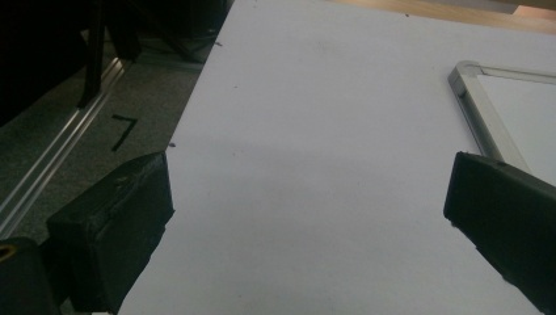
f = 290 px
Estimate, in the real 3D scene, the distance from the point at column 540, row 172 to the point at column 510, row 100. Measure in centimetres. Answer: ~7.8 centimetres
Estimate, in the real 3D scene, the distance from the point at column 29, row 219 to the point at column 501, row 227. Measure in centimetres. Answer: ~104.6 centimetres
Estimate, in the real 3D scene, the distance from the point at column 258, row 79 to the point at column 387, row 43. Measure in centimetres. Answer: ~15.6 centimetres
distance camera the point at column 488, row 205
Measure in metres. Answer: ~0.076 metres
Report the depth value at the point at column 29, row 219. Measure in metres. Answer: ~0.785 metres
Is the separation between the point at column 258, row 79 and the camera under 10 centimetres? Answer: no
